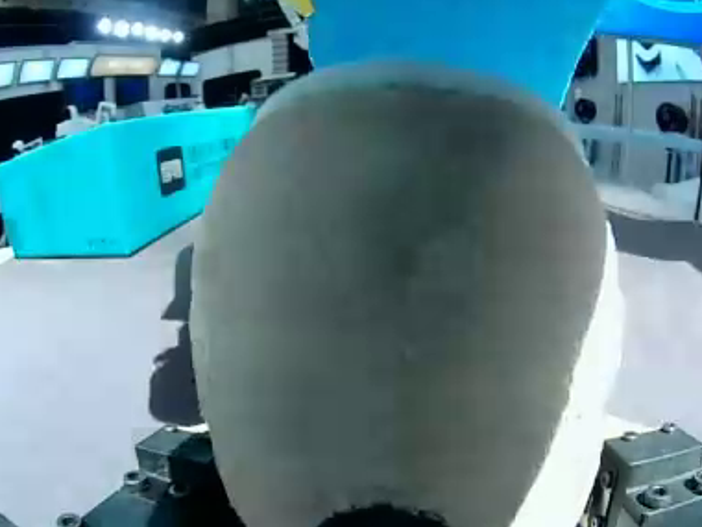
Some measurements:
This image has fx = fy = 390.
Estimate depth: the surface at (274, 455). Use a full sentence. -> From where the picture was taken, the surface at (274, 455) is about 5.9 centimetres away.
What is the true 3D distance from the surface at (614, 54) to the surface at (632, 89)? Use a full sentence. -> Taking depth into account, the surface at (614, 54) and the surface at (632, 89) are 57.2 centimetres apart.
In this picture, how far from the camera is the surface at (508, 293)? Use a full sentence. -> The distance between the lens and the surface at (508, 293) is 5.1 centimetres.
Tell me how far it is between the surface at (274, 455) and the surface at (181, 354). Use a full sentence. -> Going straight from the surface at (274, 455) to the surface at (181, 354) covers 17.1 centimetres.
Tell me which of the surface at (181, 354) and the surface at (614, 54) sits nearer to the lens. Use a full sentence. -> Between the surface at (181, 354) and the surface at (614, 54), the one closer to the camera is the surface at (181, 354).
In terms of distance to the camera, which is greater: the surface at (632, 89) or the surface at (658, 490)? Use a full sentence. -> Given the surface at (632, 89) and the surface at (658, 490), the farther one from the lens is the surface at (632, 89).
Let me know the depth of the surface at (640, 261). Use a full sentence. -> The image puts the surface at (640, 261) at a depth of 25.2 centimetres.
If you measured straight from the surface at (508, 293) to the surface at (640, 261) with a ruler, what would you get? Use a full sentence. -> The surface at (508, 293) and the surface at (640, 261) sit about 28.9 centimetres from each other.
